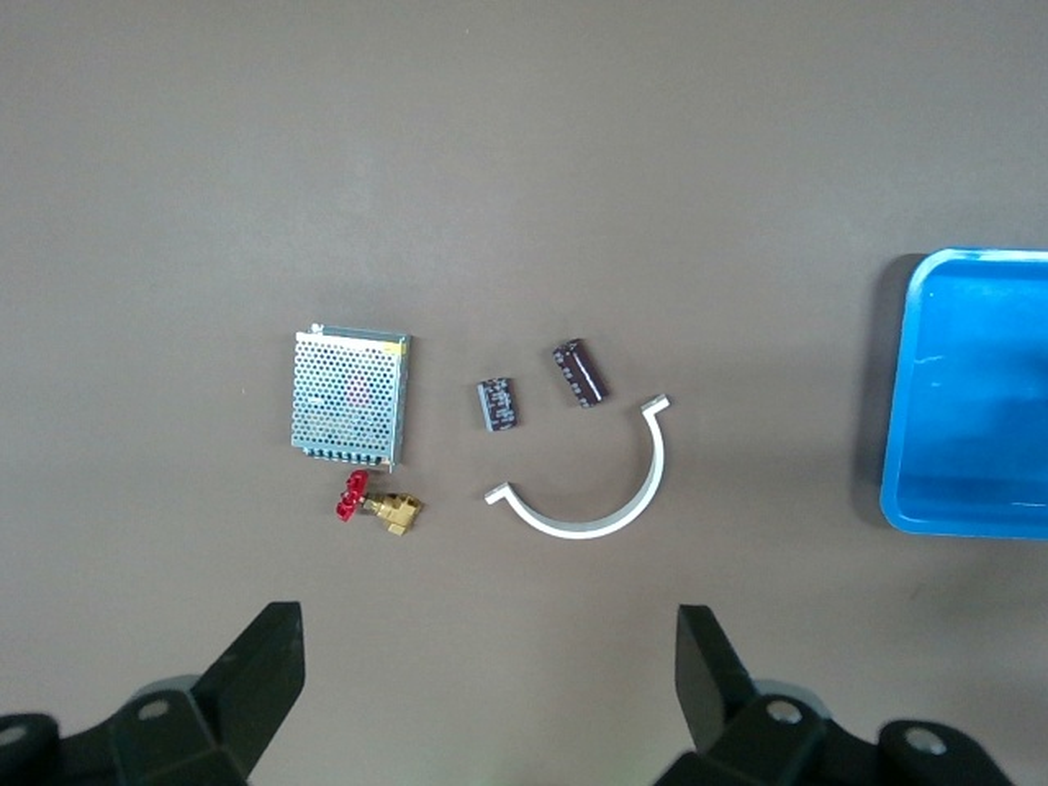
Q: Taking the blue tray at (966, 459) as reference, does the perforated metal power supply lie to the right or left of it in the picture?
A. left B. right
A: A
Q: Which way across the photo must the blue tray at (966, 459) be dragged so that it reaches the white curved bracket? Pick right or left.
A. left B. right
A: A
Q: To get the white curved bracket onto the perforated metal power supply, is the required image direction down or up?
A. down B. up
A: B
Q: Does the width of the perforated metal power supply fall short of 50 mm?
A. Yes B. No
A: B
